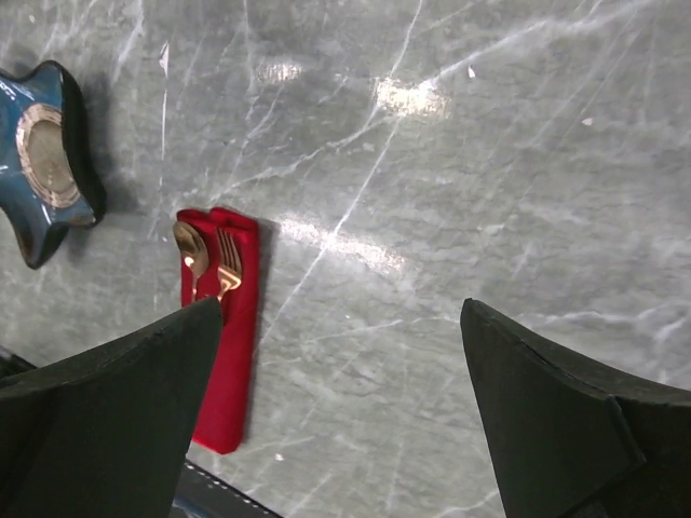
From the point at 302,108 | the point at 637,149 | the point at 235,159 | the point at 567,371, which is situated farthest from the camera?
the point at 235,159

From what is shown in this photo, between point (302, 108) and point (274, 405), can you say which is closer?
point (302, 108)

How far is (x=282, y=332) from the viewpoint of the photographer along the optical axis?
0.384m

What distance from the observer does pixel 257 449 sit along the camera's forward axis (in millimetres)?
434

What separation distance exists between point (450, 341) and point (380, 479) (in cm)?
15.6

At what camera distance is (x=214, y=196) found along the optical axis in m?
0.379

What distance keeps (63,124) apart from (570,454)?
0.457 meters

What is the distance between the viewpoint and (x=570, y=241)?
27.2cm

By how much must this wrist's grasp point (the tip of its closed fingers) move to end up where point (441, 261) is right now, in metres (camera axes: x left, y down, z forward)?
(-0.069, -0.015, 0.160)

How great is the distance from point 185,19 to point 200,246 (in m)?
0.189

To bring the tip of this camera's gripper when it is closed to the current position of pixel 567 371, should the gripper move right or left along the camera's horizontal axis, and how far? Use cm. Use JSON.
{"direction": "right", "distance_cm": 4.8}

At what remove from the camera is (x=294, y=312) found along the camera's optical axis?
0.374m

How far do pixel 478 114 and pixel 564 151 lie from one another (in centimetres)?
5.8

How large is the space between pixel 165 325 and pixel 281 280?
25.7cm

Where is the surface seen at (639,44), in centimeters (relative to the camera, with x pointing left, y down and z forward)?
(-16.0, -11.8, 23.4)

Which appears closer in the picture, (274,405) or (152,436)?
(152,436)

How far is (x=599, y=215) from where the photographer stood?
0.262 m

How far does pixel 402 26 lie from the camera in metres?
0.281

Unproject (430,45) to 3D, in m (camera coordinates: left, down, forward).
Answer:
(-0.050, -0.139, 0.278)

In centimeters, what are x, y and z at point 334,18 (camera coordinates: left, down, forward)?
(1.4, -16.8, 29.8)

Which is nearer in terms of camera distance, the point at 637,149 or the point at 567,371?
the point at 567,371

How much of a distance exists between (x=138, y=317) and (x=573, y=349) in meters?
0.422

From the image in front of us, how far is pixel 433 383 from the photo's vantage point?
33.5cm

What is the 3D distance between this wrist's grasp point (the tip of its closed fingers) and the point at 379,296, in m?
0.189

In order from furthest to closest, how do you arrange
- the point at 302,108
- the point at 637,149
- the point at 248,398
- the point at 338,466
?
the point at 248,398, the point at 338,466, the point at 302,108, the point at 637,149

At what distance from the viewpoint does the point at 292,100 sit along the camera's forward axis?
0.327 metres

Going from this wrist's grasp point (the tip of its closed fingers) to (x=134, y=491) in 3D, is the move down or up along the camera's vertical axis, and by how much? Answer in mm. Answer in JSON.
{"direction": "down", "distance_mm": 34}
